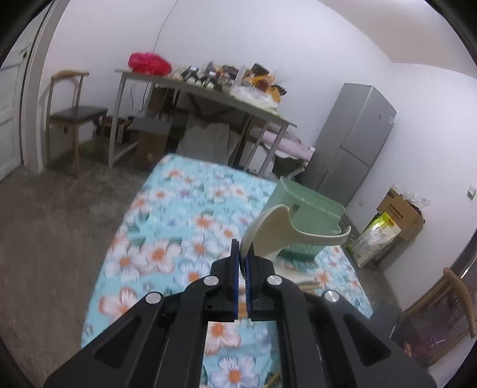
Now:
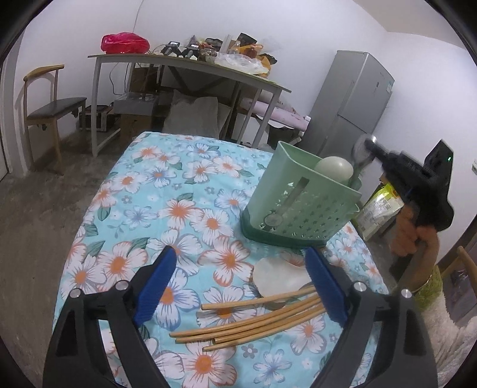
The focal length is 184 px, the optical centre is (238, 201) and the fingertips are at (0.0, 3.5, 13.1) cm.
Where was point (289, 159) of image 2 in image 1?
[286, 192]
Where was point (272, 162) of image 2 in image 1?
[275, 192]
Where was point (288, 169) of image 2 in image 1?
[285, 199]
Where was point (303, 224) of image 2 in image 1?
[295, 239]
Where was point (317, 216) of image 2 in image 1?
[305, 233]
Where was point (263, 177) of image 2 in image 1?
[267, 203]
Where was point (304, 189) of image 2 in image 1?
[296, 212]
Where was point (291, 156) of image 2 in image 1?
[288, 189]
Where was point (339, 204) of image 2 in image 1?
[322, 224]
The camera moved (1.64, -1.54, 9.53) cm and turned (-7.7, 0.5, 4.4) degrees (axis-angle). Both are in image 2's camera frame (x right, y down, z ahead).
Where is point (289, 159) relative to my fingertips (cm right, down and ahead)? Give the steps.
Same point in image 1: (286, 192)
Lens distortion: small
With the camera's turn undone = (286, 192) rotated by (7.7, -0.5, -4.4) degrees = (283, 163)
Disparity in x = 283 - 289 = -6 px, too small to triangulate
Depth: about 19.6 cm
Right of the camera: about 5.7 cm
Down from the camera: about -4.7 cm
Offset = (right, down, depth) - fingertips = (5.7, -4.7, 19.6) - (0.0, 3.5, 13.1) = (5.7, -8.2, 6.5) cm
Between the fingers? no
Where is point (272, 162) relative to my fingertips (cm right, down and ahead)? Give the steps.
Same point in image 1: (275, 192)
Lens distortion: small
With the camera's turn undone = (275, 192) rotated by (7.7, -0.5, -4.4) degrees = (272, 164)
Disparity in y = 164 - 162 = 2 px, too small to triangulate
Depth: about 23.7 cm
Right of the camera = (x - centre x) * depth / focal length = (272 - 238) * 23.7 / 184 = 4.4 cm
Down from the camera = (y - centre y) * depth / focal length = (162 - 201) * 23.7 / 184 = -5.0 cm
Offset = (right, down, depth) - fingertips = (4.4, -5.0, 23.7) - (0.0, 3.5, 13.1) = (4.4, -8.5, 10.6) cm
Between the fingers? no
